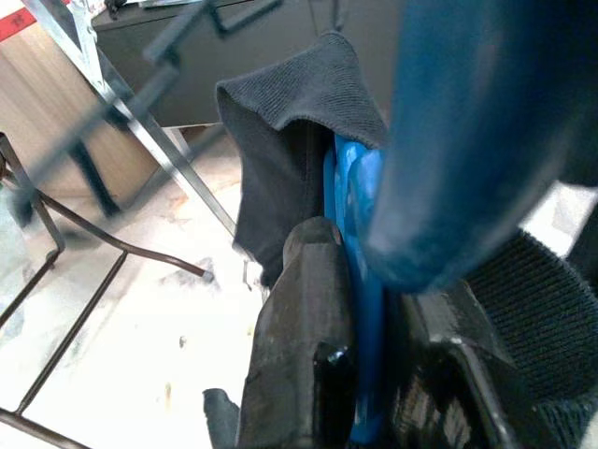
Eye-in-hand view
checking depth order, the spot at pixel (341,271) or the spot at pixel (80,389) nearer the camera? the spot at pixel (341,271)
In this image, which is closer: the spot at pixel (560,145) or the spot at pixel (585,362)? the spot at pixel (560,145)
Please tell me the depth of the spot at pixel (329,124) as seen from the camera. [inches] 3.7 in
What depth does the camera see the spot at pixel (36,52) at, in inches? 41.6 in
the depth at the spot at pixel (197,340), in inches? 37.5 in
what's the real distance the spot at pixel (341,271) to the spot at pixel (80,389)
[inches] 43.4 in
